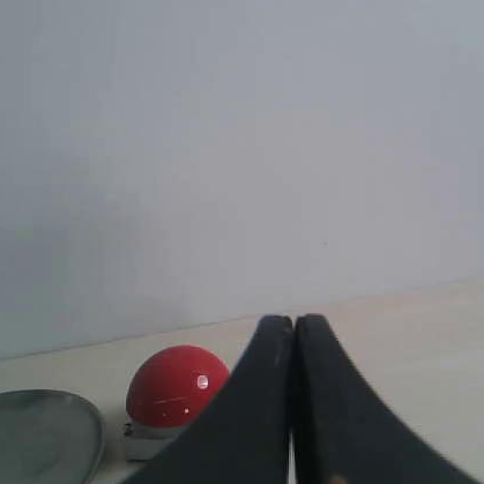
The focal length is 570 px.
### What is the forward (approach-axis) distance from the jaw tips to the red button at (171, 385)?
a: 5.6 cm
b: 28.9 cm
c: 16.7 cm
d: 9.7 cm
b

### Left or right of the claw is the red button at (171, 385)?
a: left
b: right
a

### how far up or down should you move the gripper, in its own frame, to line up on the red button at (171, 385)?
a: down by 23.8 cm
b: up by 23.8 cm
a

